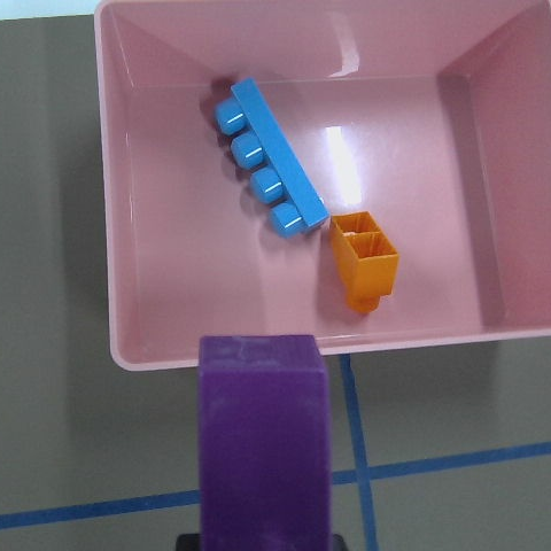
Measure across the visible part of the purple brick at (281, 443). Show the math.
Actual size ≈ 3.2 cm
Opposite edges: (199, 443), (330, 443)
Size in pixels = 330 - 199 = 131 px
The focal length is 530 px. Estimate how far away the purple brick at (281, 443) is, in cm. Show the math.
Distance from the camera = focal length * actual size / size in pixels = 530 * 3.2 / 131 = 12.9 cm
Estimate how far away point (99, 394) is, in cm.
40.7
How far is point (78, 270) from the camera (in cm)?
42.1
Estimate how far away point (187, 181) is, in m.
0.437
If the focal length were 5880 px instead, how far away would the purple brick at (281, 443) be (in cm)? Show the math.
Distance from the camera = focal length * actual size / size in pixels = 5880 * 3.2 / 131 = 143.6 cm
